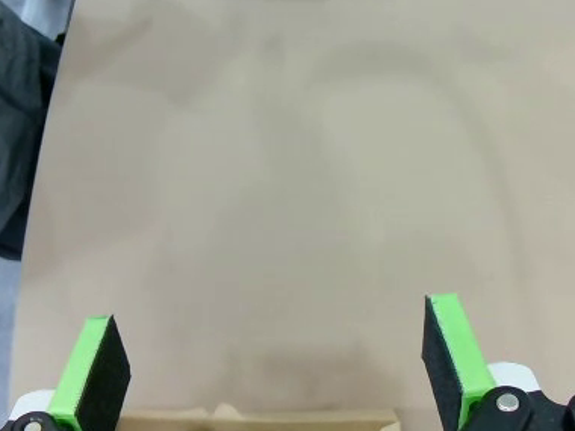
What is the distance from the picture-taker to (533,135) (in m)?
0.474

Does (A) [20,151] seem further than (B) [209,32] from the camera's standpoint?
Yes

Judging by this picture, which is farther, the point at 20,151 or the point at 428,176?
the point at 20,151

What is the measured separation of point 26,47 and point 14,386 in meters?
0.444

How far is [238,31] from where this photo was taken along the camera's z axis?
0.542 meters

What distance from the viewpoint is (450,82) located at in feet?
1.633

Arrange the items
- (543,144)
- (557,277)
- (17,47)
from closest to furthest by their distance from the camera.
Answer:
(557,277) < (543,144) < (17,47)

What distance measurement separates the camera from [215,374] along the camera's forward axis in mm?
463

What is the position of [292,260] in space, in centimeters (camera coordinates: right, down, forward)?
(0.5, 4.0, 47.8)

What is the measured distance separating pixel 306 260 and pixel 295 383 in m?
0.106

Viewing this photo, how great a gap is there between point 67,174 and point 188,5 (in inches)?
8.80

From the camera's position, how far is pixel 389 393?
0.439 meters

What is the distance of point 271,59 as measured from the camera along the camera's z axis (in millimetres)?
529

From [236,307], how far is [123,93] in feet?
0.825

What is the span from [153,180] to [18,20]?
364 millimetres

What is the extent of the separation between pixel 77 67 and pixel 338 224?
0.333 metres

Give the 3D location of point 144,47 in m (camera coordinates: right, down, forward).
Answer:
(-0.152, -0.178, 0.554)

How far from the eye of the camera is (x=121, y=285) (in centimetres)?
49.3

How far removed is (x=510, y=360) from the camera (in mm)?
431

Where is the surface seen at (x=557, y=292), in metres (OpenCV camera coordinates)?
(0.234, 0.071, 0.438)

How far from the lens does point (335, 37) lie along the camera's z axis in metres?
0.526

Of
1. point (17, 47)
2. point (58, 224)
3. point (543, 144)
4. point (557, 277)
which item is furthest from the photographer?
point (17, 47)

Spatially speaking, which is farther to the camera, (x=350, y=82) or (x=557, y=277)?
(x=350, y=82)
